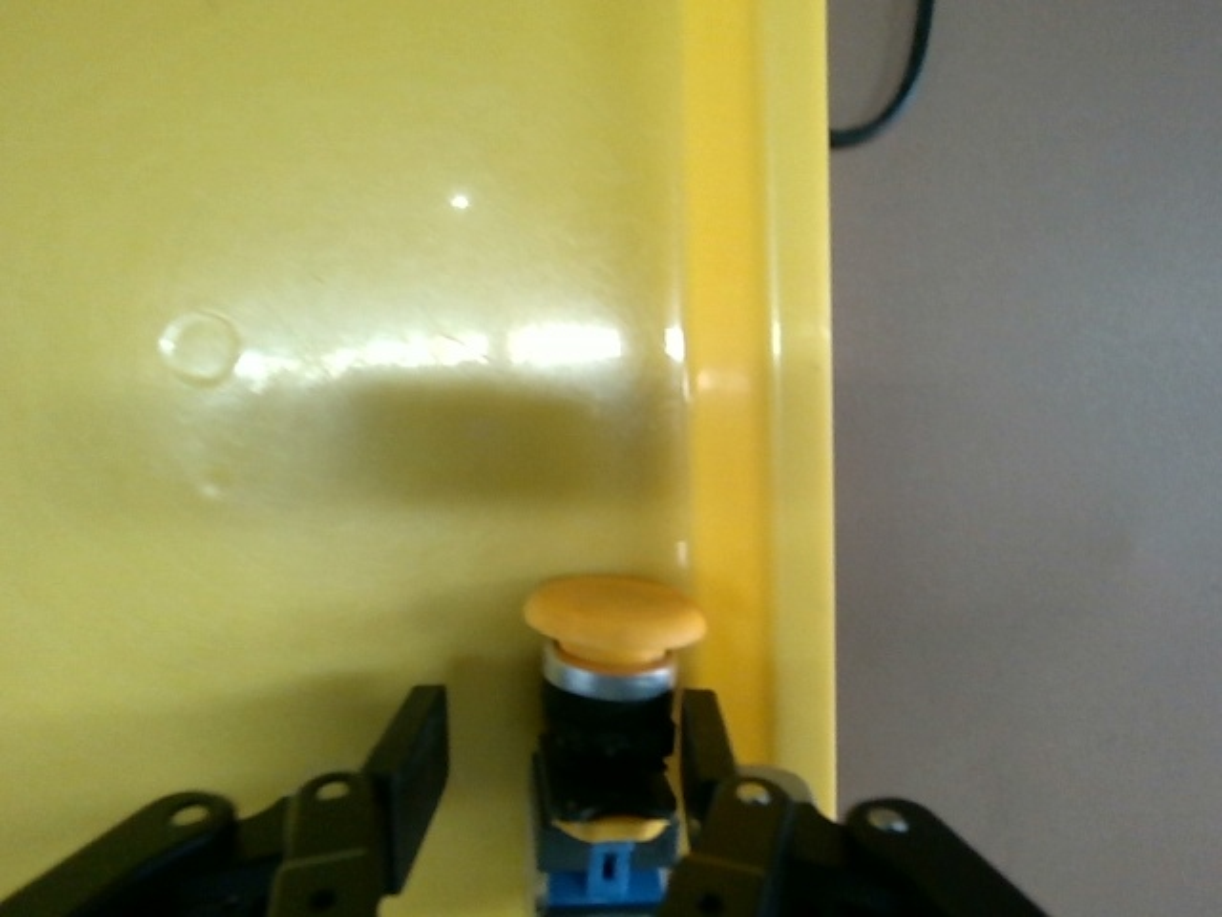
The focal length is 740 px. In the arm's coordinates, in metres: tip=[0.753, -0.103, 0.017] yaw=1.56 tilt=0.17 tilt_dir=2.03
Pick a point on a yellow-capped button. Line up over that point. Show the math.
Yellow-capped button: pixel (608, 660)
Going straight down, the gripper lands at: (567, 730)
Offset right in the picture ≈ 0.008 m
Offset up in the picture ≈ 0.018 m
Picture right, in the arm's axes = (cos(yaw), sin(yaw)) = (cos(1.56), sin(1.56)) = (0.011, 1.000)
Picture up, in the arm's axes = (-sin(yaw), cos(yaw)) = (-1.000, 0.011)
Move = offset right × picture right + offset up × picture up = 0.008 × (0.011, 1.000) + 0.018 × (-1.000, 0.011) = (-0.018, 0.008) m
Target = tip + move = (0.753, -0.103) + (-0.018, 0.008) = (0.735, -0.095) m
Distance to move = √((-0.018)² + 0.008²) = 0.01970 m
Lined up to begin with (within 0.02 m)? 0.01970 < 0.02, so yes
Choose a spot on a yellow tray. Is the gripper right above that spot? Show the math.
Yellow tray: pixel (382, 230)
Going straight down, the gripper lands at: (567, 730)
Offset right in the picture ≈ -0.038 m
Offset up in the picture ≈ 0.112 m
Picture right, in the arm's axes = (cos(yaw), sin(yaw)) = (cos(1.56), sin(1.56)) = (0.011, 1.000)
Picture up, in the arm's axes = (-sin(yaw), cos(yaw)) = (-1.000, 0.011)
Move = offset right × picture right + offset up × picture up = -0.038 × (0.011, 1.000) + 0.112 × (-1.000, 0.011) = (-0.112, -0.037) m
Target = tip + move = (0.753, -0.103) + (-0.112, -0.037) = (0.641, -0.140) m
Distance to move = √((-0.112)² + (-0.037)²) = 0.118 m
Lined up (within 0.02 m)? 0.118 ≥ 0.02, so no
